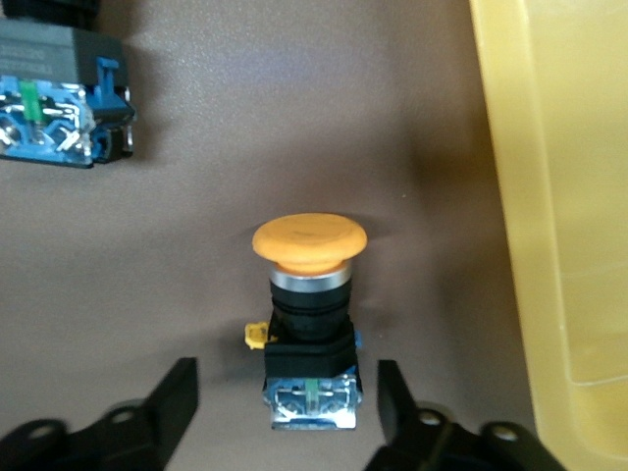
Q: Counting pixel columns from the left edge, does the yellow tray at 552,54 come before the middle column?
A: No.
Q: Is the left half of the image free of the part of the yellow tray at 552,54?
A: Yes.
